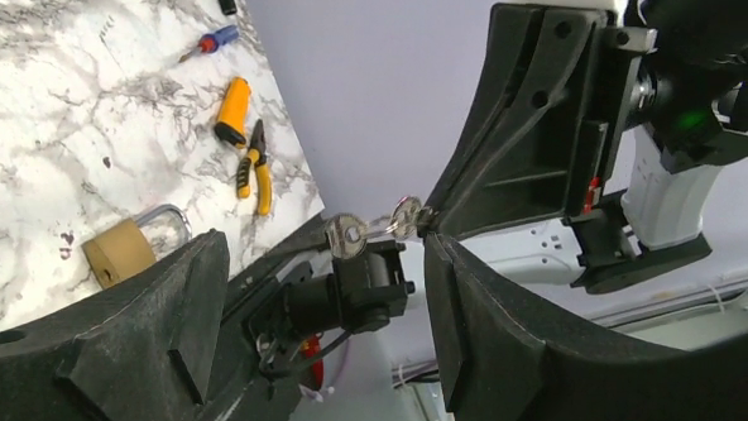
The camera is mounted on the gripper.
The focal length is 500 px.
<question>Is the brass padlock right of the gripper or left of it?</question>
<answer>left</answer>
<question>By how much should the gripper move forward to bring its tips level with the brass padlock? Use cm.</question>
<answer>10.4</answer>
